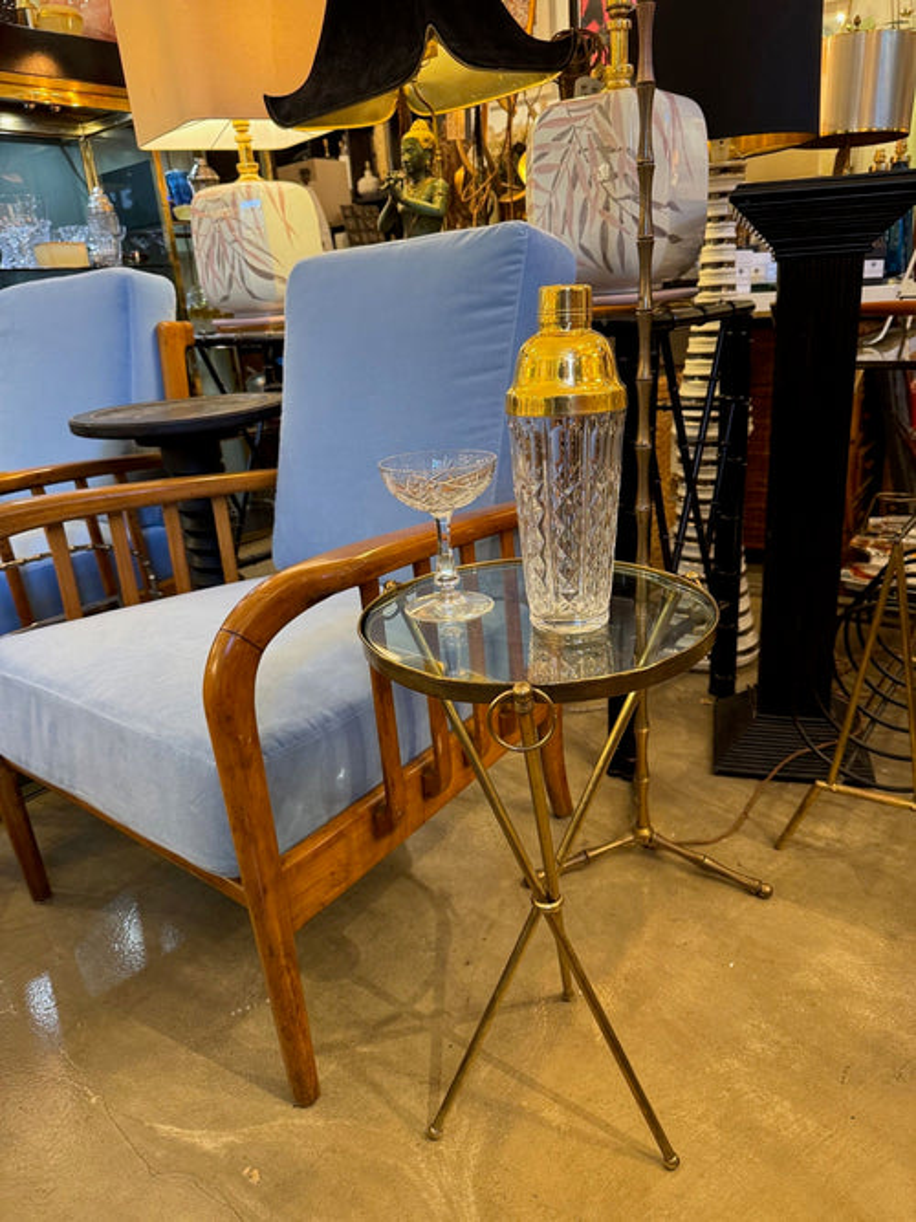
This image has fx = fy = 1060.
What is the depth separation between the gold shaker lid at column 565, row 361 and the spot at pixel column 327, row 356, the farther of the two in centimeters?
around 47.4 centimetres
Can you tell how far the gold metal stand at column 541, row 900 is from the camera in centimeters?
around 103.0 centimetres
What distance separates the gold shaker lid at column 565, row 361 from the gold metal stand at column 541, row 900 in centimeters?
around 51.1 centimetres
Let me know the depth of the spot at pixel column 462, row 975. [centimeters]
around 126.9 centimetres
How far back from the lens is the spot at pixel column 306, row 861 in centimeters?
around 104.7 centimetres
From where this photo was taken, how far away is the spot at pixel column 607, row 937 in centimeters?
around 130.4 centimetres
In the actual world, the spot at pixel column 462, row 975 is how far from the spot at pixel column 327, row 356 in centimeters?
around 81.6 centimetres
